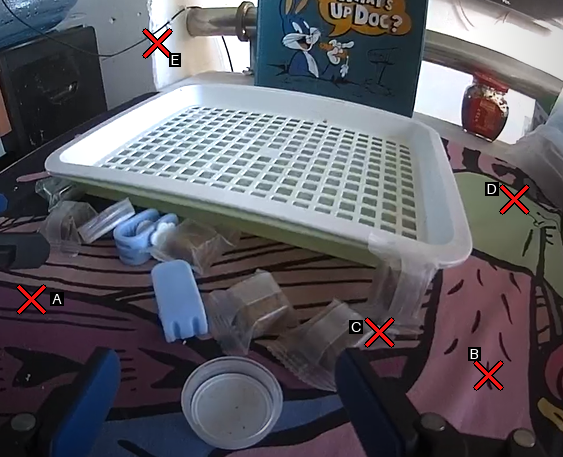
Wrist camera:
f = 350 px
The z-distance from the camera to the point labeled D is 32.5 centimeters.
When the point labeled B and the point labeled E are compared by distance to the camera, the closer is the point labeled B.
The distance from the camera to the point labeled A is 16.5 centimeters.
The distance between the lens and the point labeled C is 16.0 centimeters.
